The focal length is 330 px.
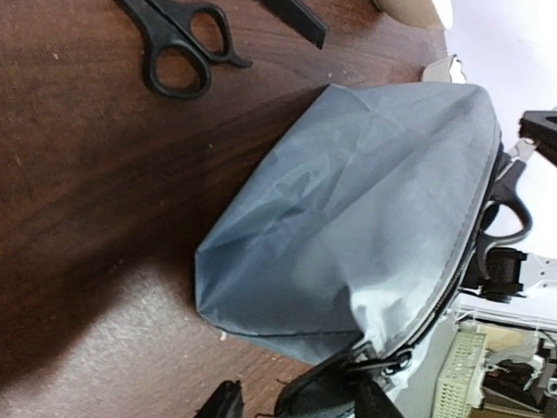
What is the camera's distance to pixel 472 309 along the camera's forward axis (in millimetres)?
700

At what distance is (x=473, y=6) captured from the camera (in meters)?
0.49

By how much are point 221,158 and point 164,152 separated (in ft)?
0.10

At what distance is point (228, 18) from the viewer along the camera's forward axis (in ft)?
0.48

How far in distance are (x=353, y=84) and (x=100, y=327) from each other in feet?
0.76

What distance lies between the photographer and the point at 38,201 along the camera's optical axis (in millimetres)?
92

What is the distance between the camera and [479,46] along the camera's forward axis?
1.700 feet

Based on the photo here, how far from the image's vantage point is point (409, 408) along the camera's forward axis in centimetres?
46.2

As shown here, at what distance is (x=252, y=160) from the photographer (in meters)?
0.17

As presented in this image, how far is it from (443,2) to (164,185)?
30.7 cm

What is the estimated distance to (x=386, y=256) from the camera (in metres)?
0.08

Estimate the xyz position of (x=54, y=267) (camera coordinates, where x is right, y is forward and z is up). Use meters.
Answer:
(-0.079, 0.096, -0.019)

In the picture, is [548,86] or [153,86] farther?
[548,86]

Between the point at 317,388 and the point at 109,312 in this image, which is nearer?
the point at 317,388

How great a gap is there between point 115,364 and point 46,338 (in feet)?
0.10

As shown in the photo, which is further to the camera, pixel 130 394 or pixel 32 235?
pixel 130 394

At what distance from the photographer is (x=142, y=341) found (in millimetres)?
123

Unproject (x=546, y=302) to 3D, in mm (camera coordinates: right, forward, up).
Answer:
(638, 582, -216)

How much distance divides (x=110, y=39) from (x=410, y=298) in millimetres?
135

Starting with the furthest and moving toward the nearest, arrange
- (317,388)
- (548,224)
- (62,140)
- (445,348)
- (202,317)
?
1. (445,348)
2. (548,224)
3. (202,317)
4. (62,140)
5. (317,388)

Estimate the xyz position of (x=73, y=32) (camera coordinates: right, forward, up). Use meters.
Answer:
(-0.075, 0.093, 0.065)

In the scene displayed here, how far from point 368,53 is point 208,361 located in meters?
0.27

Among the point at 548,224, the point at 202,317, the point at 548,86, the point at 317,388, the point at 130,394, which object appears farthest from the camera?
the point at 548,224
